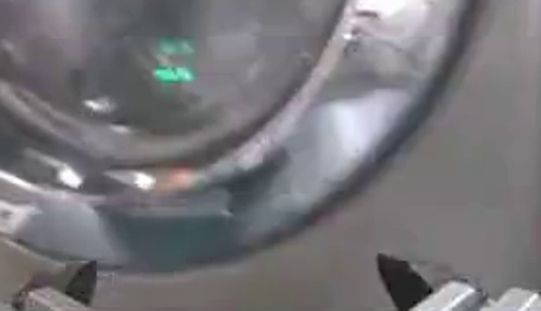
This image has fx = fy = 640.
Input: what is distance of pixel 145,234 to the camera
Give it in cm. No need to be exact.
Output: About 49 cm from the camera.
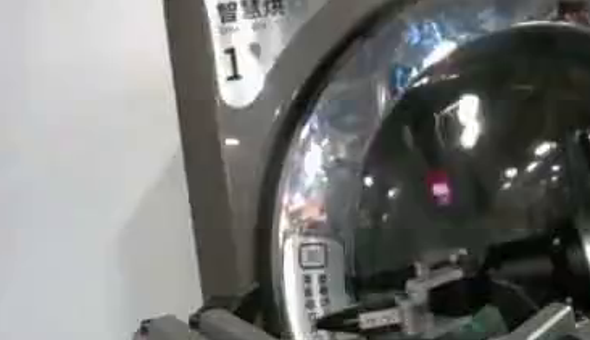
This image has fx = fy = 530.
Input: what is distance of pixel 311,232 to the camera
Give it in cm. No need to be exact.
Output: About 52 cm from the camera.
